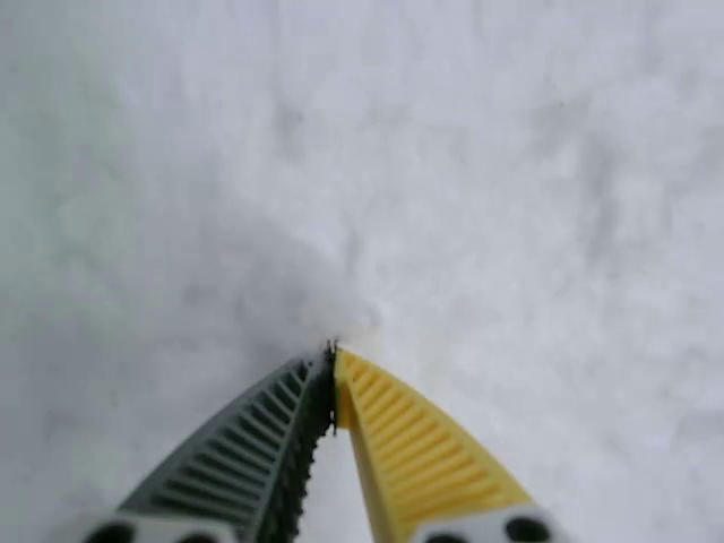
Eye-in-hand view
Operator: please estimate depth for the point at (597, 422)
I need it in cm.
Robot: 13.0 cm.
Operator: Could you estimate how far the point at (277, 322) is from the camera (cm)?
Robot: I'd say 13.2 cm.
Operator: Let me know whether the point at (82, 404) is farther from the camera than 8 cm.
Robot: yep
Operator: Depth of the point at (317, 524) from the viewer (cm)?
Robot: It's roughly 14.4 cm from the lens.
